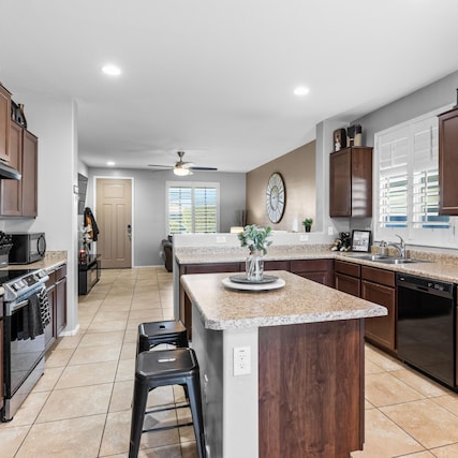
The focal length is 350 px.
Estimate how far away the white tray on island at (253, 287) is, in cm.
204.1
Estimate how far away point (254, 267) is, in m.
2.176
